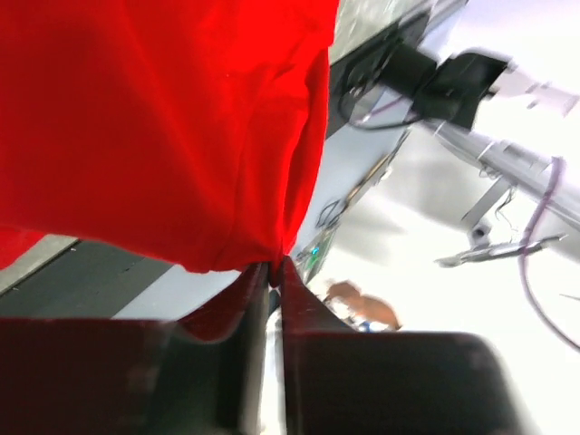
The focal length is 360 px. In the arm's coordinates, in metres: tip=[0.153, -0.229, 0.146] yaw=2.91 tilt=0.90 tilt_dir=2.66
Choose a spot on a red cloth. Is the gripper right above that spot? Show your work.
Red cloth: at (164, 122)
Spot straight below the gripper: (222, 219)
Gap right in the picture: about 0.017 m, after correcting for the viewing angle (in raw pixels, the point is left of the landing spot)
Gap up in the picture: about 0.010 m
Picture right, in the arm's axes = (cos(yaw), sin(yaw)) = (cos(2.91), sin(2.91)) = (-0.973, 0.230)
Picture up, in the arm's axes = (-sin(yaw), cos(yaw)) = (-0.230, -0.973)
Move = gap right * picture right + gap up * picture up = 0.017 * (-0.973, 0.230) + 0.010 * (-0.230, -0.973) = (-0.019, -0.006) m
Target = tip + move = (0.153, -0.229) + (-0.019, -0.006) = (0.134, -0.235) m
Length of the move = sqrt((-0.019)^2 + (-0.006)^2) = 0.01992 m
Lined up (within 0.02 m)? 0.01992 < 0.02, so yes
